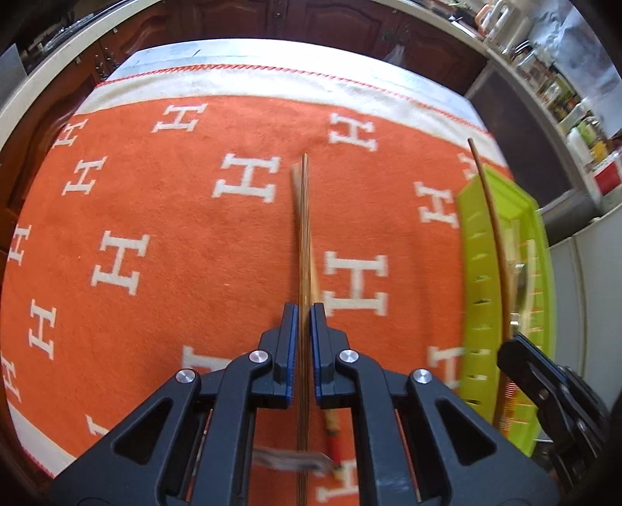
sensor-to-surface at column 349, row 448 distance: 11.7 centimetres
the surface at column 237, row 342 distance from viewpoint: 13.5 centimetres
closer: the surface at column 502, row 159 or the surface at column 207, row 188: the surface at column 207, row 188
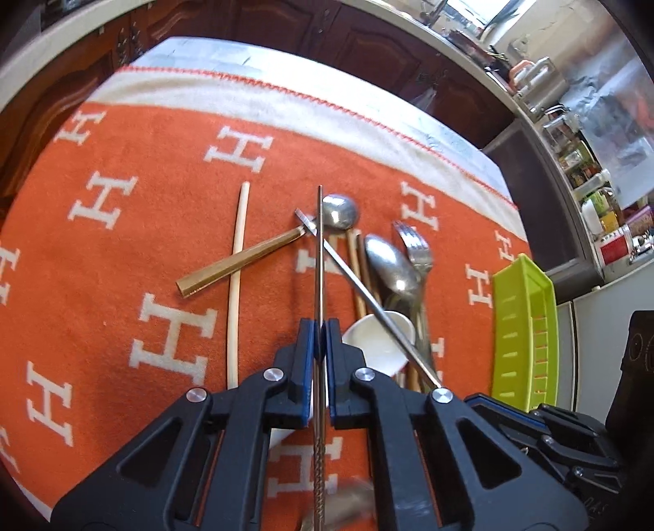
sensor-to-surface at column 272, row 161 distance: 18.7 centimetres
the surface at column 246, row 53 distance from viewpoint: 25.3 centimetres
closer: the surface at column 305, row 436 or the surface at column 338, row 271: the surface at column 305, row 436
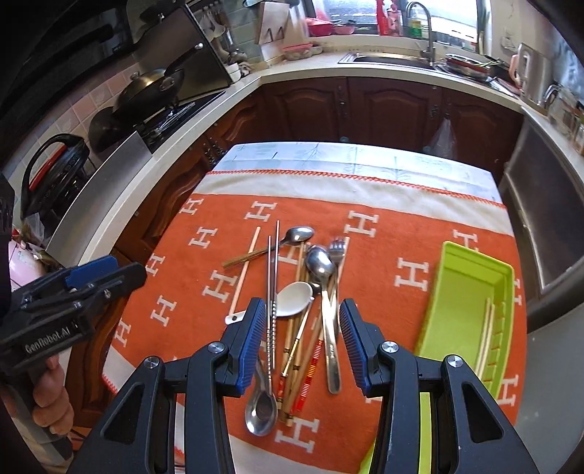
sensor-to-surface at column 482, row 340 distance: 20.0 centimetres
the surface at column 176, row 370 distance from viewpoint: 6.8 centimetres
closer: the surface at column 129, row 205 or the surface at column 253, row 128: the surface at column 129, row 205
